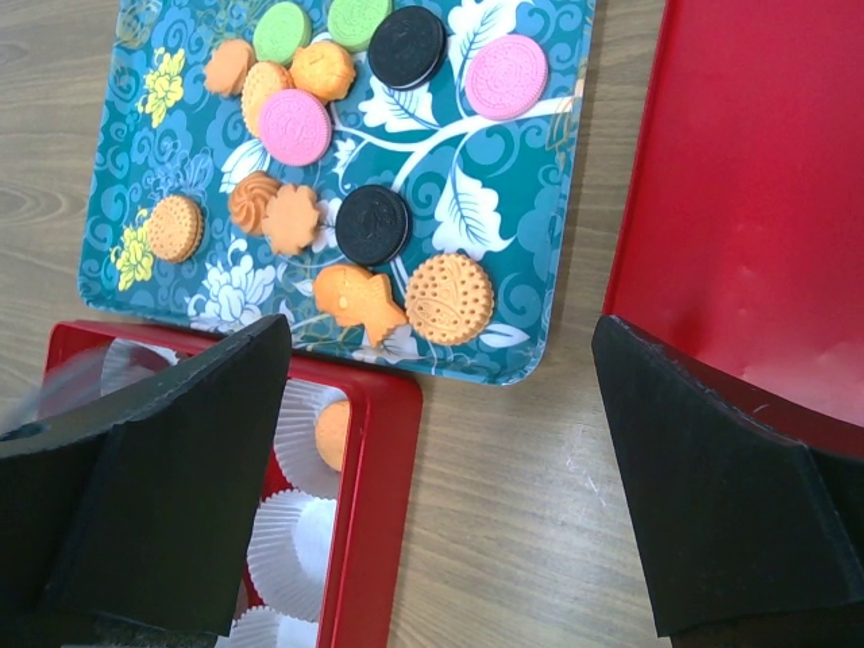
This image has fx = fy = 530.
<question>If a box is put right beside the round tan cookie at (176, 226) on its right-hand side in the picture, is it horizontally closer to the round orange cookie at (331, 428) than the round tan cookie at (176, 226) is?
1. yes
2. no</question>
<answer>1.</answer>
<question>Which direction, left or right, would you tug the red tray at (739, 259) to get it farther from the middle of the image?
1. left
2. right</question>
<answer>2.</answer>
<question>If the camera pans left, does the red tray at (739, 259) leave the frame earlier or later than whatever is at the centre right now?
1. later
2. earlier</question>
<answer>2.</answer>
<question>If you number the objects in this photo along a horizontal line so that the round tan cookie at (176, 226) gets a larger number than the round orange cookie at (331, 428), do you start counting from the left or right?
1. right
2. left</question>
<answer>1.</answer>
